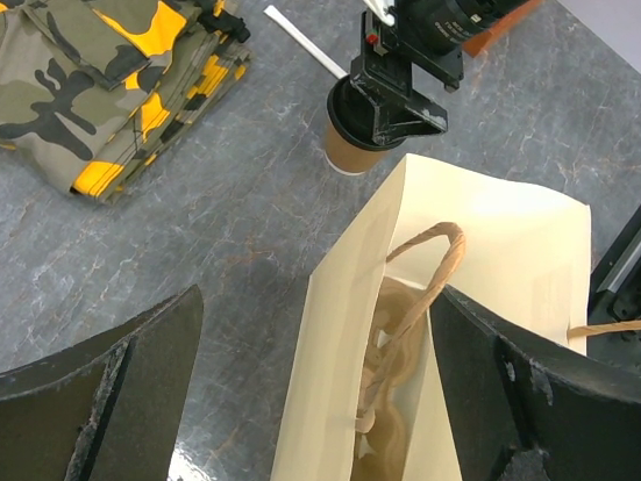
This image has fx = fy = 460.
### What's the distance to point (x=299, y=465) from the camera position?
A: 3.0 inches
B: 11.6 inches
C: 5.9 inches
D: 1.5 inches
B: 11.6 inches

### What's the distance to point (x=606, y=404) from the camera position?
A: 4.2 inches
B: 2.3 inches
B: 2.3 inches

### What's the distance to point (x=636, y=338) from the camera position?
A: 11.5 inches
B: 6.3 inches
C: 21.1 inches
C: 21.1 inches

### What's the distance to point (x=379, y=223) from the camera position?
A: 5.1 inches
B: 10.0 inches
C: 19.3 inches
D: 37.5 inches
B: 10.0 inches

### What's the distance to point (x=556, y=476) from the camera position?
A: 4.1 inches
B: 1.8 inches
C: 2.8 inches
C: 2.8 inches

